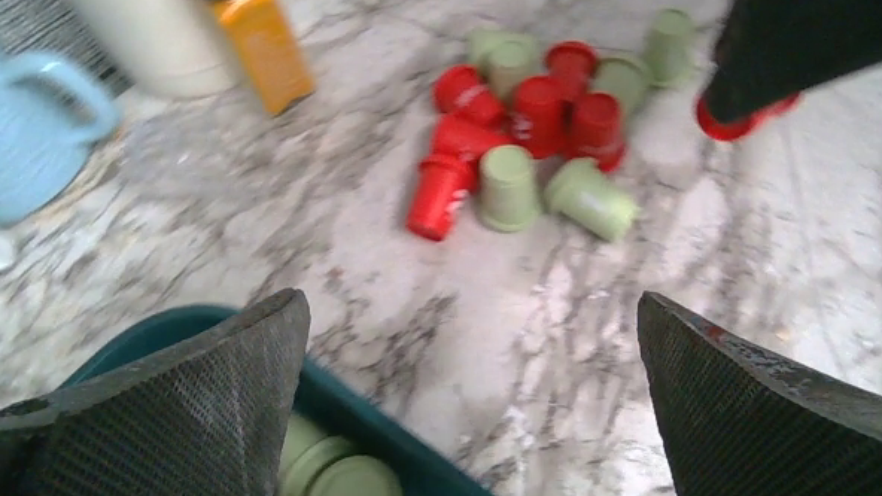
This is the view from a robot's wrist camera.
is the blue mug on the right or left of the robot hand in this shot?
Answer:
left
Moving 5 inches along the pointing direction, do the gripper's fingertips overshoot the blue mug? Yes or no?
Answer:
no
